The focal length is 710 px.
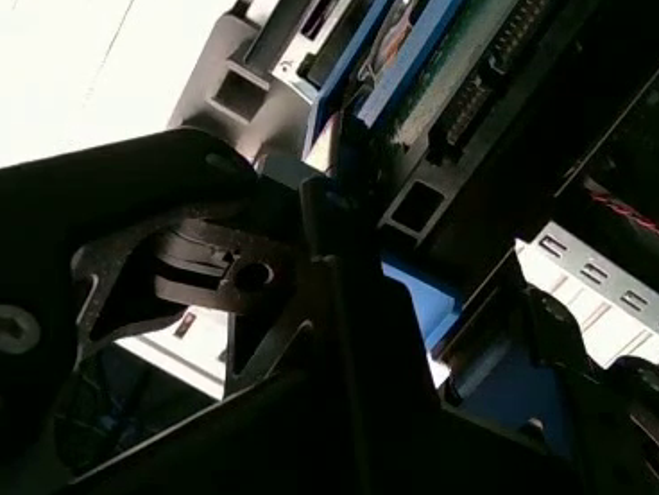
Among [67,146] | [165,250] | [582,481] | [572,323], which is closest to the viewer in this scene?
[582,481]

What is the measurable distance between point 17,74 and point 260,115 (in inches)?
6.64

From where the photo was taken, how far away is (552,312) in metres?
0.126

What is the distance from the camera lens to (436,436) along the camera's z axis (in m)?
0.081

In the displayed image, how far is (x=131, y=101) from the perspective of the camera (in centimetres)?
47.3

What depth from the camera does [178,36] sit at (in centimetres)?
44.6

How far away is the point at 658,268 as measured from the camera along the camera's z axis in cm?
29.7

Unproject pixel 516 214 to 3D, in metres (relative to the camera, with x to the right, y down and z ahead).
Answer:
(0.034, -0.006, 0.127)

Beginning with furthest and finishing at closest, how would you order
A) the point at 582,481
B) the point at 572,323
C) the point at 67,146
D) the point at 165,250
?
the point at 67,146 > the point at 572,323 > the point at 165,250 > the point at 582,481

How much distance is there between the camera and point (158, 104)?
472mm

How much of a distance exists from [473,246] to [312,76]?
0.157m

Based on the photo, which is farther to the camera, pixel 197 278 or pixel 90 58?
pixel 90 58

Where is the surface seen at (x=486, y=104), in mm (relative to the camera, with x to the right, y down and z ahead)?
(27, -24, 120)

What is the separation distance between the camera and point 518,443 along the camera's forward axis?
0.285 feet

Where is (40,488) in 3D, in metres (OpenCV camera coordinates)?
(-0.028, 0.023, 0.069)

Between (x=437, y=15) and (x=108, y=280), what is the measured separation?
8.7cm

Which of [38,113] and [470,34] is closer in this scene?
[470,34]

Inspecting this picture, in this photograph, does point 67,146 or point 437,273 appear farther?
point 67,146

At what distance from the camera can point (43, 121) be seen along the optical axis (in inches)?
19.32

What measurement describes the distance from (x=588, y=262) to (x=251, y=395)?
235 mm

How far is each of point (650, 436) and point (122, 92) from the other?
16.75 inches

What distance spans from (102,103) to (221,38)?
0.101m

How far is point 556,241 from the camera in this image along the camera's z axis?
0.933 ft
